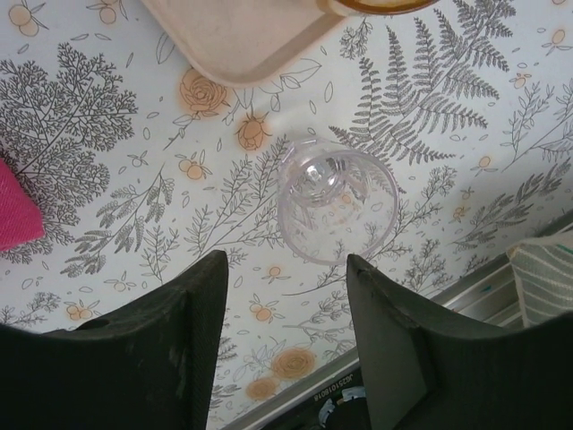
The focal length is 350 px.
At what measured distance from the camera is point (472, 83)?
0.23 metres

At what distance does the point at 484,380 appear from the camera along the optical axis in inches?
1.97

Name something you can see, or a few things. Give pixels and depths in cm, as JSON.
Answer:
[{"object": "tray", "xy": [234, 37], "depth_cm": 20.0}]

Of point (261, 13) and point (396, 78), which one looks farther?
point (396, 78)

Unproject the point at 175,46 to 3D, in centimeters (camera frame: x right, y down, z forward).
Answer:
(-6.2, -9.7, 19.9)

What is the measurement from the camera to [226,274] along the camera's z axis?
0.15 meters

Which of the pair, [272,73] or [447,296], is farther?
[447,296]

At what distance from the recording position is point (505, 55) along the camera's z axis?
0.748ft

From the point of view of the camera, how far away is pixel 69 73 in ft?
0.65

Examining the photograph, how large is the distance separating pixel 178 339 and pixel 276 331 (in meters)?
0.23

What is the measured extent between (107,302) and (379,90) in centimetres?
24.8

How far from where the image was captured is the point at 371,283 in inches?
4.15

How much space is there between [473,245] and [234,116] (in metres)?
0.22

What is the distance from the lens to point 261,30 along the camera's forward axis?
201 millimetres

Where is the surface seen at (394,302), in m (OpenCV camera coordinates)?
(0.029, 0.022, 0.090)

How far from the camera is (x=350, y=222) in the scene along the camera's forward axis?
10.38 inches

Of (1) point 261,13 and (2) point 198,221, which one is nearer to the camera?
(1) point 261,13

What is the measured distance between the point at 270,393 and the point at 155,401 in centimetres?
29.3
